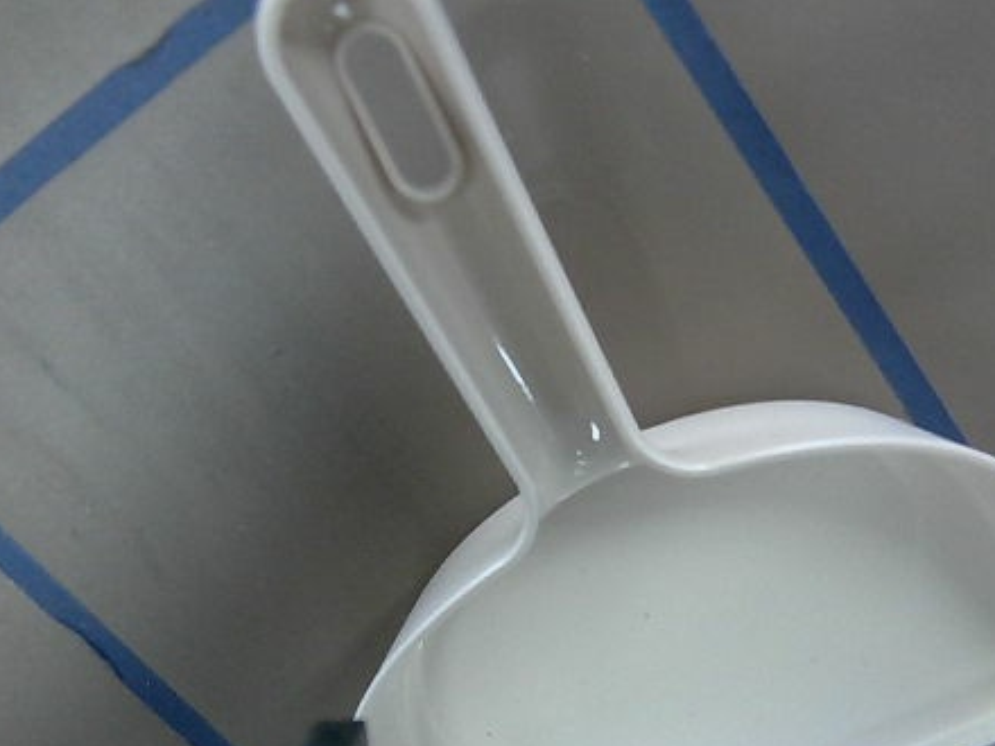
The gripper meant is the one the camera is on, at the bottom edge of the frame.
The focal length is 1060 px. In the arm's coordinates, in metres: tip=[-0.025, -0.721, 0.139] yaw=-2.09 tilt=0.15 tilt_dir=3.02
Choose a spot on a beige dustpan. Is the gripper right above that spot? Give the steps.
Beige dustpan: at (727, 652)
Spot straight below the gripper: (629, 419)
Offset right in the image ≈ 0.030 m
Offset up in the image ≈ -0.077 m
Image right, in the arm's axes = (cos(yaw), sin(yaw)) = (cos(-2.09), sin(-2.09)) = (-0.496, -0.868)
Image up, in the arm's axes = (-sin(yaw), cos(yaw)) = (0.868, -0.496)
Move = offset right × image right + offset up × image up = 0.030 × (-0.496, -0.868) + (-0.077) × (0.868, -0.496) = (-0.082, 0.012) m
Goal = tip + move = (-0.025, -0.721) + (-0.082, 0.012) = (-0.107, -0.709) m
Length of the move = √((-0.082)² + 0.012²) = 0.083 m
Lined up (within 0.02 m)? 0.083 ≥ 0.02, so no
